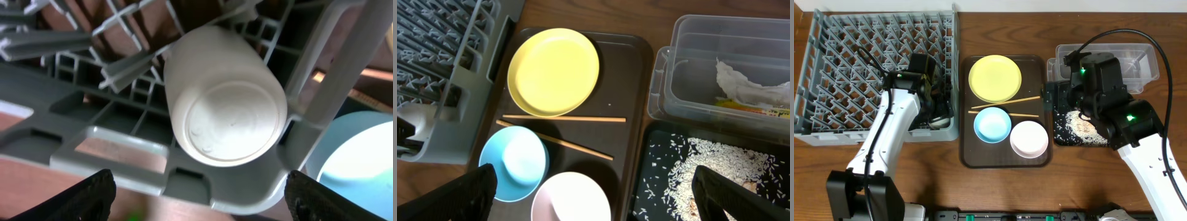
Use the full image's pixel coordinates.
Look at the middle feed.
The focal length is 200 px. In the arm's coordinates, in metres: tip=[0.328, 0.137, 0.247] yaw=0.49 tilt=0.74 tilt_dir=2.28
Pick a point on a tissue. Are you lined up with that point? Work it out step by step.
Tissue: pixel (747, 83)
Spot straight below the gripper: (621, 172)
Gap right in the image ≈ 0.204 m
Gap up in the image ≈ 0.138 m
Image right, in the arm's axes = (cos(yaw), sin(yaw)) = (cos(0.49), sin(0.49)) = (0.882, 0.471)
Image up, in the arm's axes = (-sin(yaw), cos(yaw)) = (-0.471, 0.882)
Move = gap right × image right + gap up × image up = 0.204 × (0.882, 0.471) + 0.138 × (-0.471, 0.882) = (0.115, 0.218) m
Goal = tip + move = (0.328, 0.137) + (0.115, 0.218) = (0.443, 0.355) m
Length of the move = √(0.115² + 0.218²) = 0.246 m
Lined up (within 0.02 m)? 0.246 ≥ 0.02, so no
